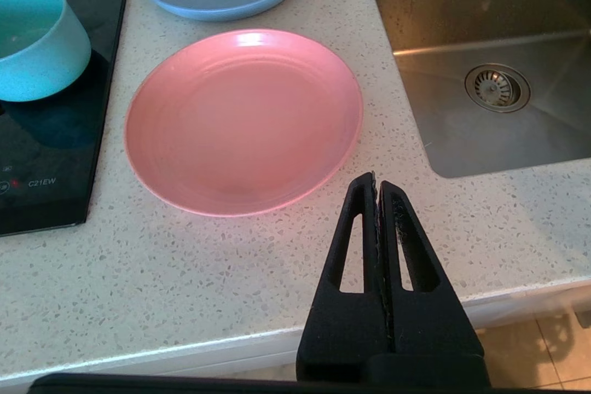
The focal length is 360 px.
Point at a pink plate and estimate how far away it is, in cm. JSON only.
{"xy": [243, 117], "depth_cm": 32.9}
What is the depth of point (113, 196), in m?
0.30
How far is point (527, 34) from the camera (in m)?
0.68
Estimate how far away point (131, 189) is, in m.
0.30
